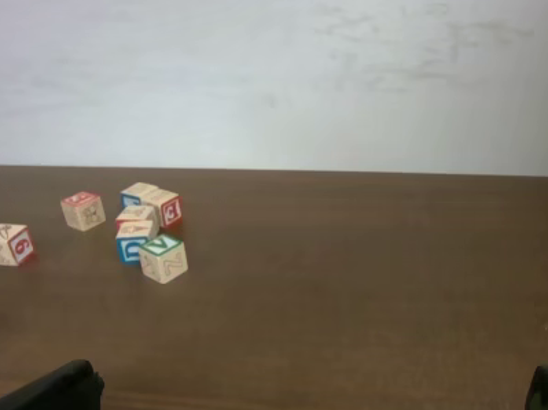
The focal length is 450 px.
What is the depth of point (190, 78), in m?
0.58
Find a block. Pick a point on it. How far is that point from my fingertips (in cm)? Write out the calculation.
Where the fingertips would meet: at (309, 385), depth ≈ 9.5 cm
Block: at (4, 243), depth ≈ 41.4 cm
Ahead = object depth − fingertip depth = 41.4 − 9.5 = 31.9 cm
Right of the fingertips ≈ -28.7 cm
Down from the fingertips ≈ -1.5 cm
Total distance = √(ahead² + right² + down²) = √(31.9² + (-28.7)² + (-1.5)²) = 42.9 cm
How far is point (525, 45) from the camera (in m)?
0.54
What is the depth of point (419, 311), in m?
0.38
